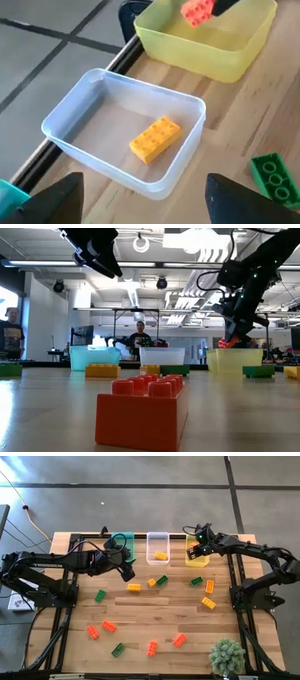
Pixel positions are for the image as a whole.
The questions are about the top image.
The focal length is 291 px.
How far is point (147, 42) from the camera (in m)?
0.481
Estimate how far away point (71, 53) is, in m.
2.057
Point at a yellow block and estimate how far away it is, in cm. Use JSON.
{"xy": [155, 139], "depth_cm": 37.8}
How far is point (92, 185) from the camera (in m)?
0.389
